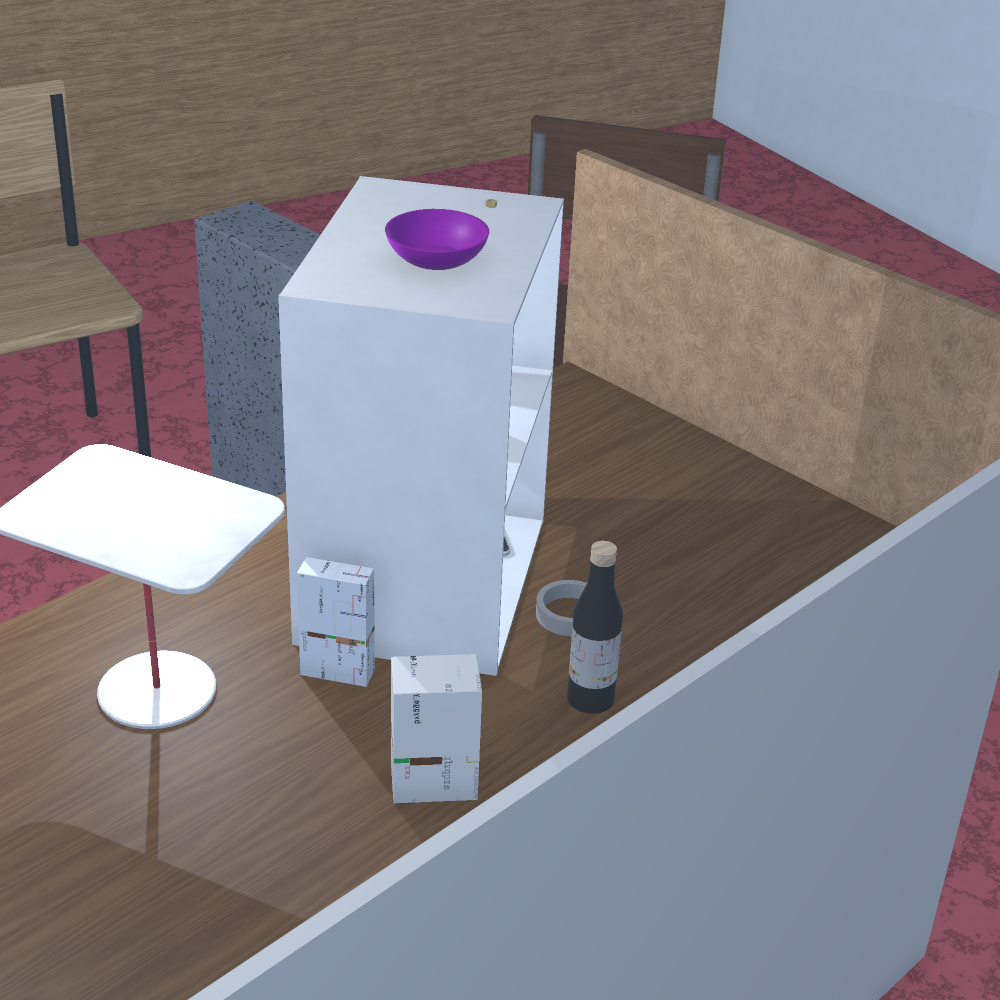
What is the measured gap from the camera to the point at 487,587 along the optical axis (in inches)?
80.57

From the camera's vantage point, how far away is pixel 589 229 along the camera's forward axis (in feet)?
8.759

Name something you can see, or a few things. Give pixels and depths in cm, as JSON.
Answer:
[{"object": "box", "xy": [435, 728], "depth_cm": 186.3}, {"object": "bowl", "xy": [437, 237], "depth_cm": 200.2}]

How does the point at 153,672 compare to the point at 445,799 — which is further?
the point at 153,672

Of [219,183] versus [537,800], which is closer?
[537,800]

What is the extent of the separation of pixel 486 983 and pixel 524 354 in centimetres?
89.8

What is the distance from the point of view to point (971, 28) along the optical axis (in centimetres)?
484.3

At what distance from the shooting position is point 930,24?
16.329 feet

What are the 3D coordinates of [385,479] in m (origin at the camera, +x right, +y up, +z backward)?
(-0.137, 0.025, -1.988)

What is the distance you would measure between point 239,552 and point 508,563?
54.7cm

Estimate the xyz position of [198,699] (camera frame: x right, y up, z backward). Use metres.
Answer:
(-0.372, -0.246, -2.048)

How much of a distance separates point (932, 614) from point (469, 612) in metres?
0.602

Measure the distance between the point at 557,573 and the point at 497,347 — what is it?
532 millimetres

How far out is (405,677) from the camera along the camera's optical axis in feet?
6.081

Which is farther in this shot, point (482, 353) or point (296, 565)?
point (296, 565)

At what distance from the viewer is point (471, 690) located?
183.9cm

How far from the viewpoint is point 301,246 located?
3354 millimetres

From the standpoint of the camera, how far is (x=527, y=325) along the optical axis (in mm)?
2241
